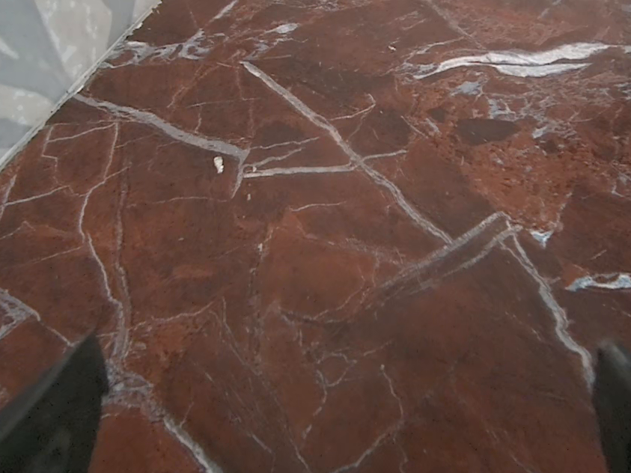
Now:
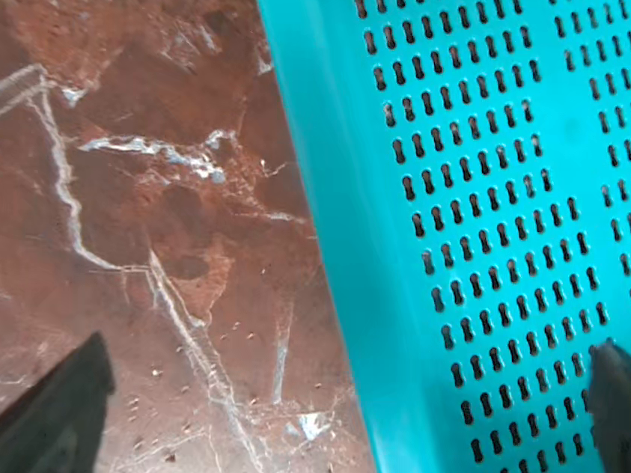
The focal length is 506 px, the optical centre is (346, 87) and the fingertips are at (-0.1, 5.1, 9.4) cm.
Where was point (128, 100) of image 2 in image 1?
[597, 237]
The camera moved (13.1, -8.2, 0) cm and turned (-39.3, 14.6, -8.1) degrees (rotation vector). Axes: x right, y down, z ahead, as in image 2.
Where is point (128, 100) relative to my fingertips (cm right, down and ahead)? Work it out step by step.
In image 1: (597, 237)
Lens distortion: small
Corrected for the turn = (597, 237) rotated by (39.3, -14.6, 8.1) degrees = (454, -100)
Parallax in x = 454 - 128 = 326 px
Pixels from centre = 454 - 346 = 108 px
Depth = (focal length * move right - pixels from centre * move ahead) / parallax = (506 * 13.1 - 108 * 0) / 326 = (6628.6 - 0) / 326 = 6628.6 / 326 = 20.3 cm
Right of the camera = (x - centre x) * depth / focal length = (128 - 346) * 20.3 / 506 = -8.7 cm
Down from the camera = (y - centre y) * depth / focal length = (100 - 87) * 20.3 / 506 = 0.5 cm
Offset = (right, down, depth) - fingertips = (-8.7, 0.5, 20.3) - (-0.1, 5.1, 9.4) = (-8.6, -4.6, 10.9) cm
Would the fingertips close on that exact spot? no
